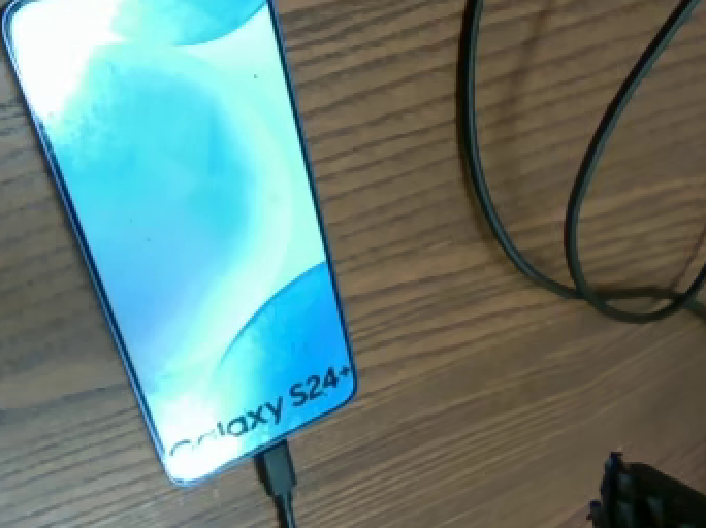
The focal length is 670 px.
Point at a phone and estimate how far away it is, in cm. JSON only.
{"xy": [147, 44], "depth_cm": 18.3}
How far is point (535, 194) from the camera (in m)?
0.277
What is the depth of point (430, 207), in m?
0.253
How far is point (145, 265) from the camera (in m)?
0.199
